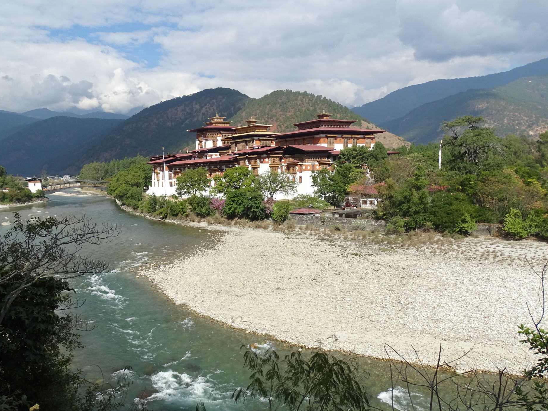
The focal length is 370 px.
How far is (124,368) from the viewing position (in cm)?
1059

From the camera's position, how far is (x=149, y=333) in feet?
42.3

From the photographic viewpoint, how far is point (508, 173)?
82.5ft

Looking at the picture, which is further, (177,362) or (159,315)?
(159,315)

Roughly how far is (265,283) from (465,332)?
325 inches

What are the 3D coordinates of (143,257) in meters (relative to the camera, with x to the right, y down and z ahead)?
(-8.03, 3.23, 22.79)

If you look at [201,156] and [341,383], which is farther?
[201,156]

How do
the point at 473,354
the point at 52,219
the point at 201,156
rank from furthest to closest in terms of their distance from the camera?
the point at 201,156 > the point at 473,354 > the point at 52,219

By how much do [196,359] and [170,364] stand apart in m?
0.77

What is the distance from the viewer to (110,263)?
70.5ft

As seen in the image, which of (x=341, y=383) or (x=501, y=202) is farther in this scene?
(x=501, y=202)

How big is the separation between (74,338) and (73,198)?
6515 cm

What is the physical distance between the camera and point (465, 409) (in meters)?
8.77

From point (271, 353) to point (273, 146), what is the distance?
32415mm

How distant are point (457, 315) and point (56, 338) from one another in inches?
483

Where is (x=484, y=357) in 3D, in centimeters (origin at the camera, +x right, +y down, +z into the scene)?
(594, 430, 1055)

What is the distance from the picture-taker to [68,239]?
2526 centimetres

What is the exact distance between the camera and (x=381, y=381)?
981 cm

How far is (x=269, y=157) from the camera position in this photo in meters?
37.0

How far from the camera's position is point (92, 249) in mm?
24651

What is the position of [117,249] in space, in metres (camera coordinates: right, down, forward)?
(-10.58, 2.97, 24.99)

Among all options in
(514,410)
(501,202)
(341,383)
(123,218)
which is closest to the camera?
(341,383)

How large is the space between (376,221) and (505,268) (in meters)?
10.2
